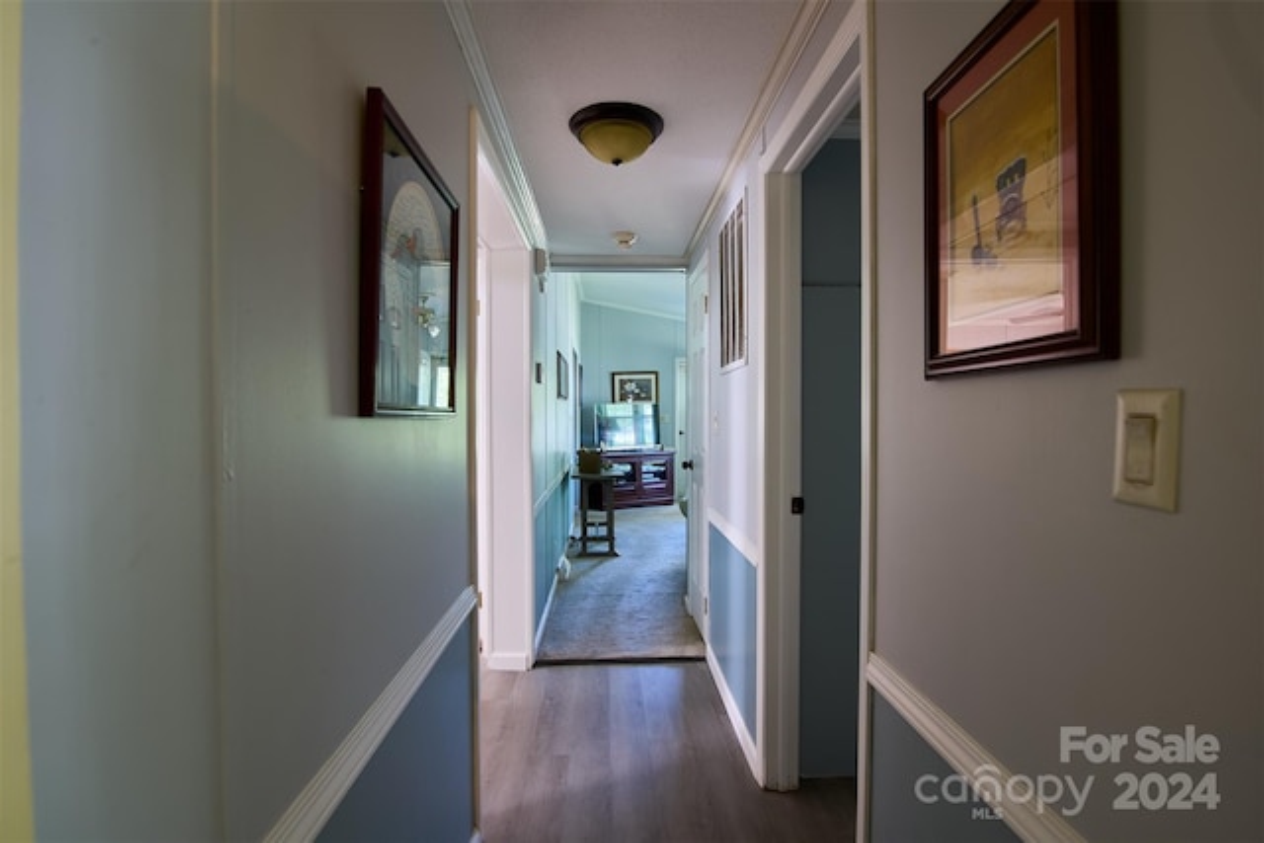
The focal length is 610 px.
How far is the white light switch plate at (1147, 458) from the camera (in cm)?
59.2
